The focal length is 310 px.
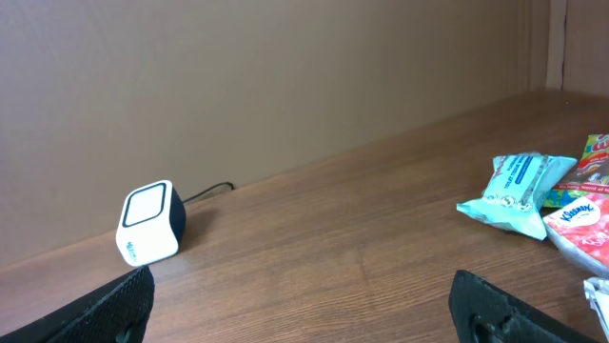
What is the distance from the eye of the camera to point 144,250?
47.9 centimetres

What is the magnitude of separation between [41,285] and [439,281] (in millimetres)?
644

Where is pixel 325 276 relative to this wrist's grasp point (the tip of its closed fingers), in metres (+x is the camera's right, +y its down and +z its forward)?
(0.028, 0.086, 0.257)

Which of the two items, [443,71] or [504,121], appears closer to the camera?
[504,121]

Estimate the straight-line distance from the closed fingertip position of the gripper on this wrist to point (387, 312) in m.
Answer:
0.232

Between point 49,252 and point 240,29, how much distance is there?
614mm

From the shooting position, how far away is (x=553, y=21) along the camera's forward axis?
1.905 ft

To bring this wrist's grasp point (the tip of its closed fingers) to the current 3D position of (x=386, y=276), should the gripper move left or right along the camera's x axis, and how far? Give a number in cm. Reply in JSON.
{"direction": "right", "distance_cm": 9.0}

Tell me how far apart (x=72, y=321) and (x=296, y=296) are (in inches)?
11.76

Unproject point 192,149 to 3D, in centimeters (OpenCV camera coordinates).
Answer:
(-21.4, -4.2, 60.6)

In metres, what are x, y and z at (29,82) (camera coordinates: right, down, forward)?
(-0.468, -0.151, 0.527)

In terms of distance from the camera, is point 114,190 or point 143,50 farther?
point 114,190

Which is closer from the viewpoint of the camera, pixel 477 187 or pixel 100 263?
pixel 477 187

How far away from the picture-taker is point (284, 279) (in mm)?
369

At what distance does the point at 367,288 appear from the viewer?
32.0 cm

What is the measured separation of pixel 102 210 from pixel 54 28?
343 millimetres

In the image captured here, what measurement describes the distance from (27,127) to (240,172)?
39.0 centimetres

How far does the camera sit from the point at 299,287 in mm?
351

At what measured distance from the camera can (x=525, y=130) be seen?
19.81 inches

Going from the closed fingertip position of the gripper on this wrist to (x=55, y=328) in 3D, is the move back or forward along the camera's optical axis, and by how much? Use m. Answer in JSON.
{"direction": "back", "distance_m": 0.035}

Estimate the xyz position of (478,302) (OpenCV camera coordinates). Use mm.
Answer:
(46, 34, 79)

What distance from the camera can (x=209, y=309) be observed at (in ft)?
1.187

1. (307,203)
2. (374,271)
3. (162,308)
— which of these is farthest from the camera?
(307,203)

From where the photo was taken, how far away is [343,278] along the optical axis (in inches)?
13.42

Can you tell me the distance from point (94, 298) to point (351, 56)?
1.882 feet

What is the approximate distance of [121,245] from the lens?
1.556 ft

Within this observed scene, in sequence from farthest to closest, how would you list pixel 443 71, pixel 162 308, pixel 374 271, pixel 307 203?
pixel 443 71
pixel 307 203
pixel 162 308
pixel 374 271
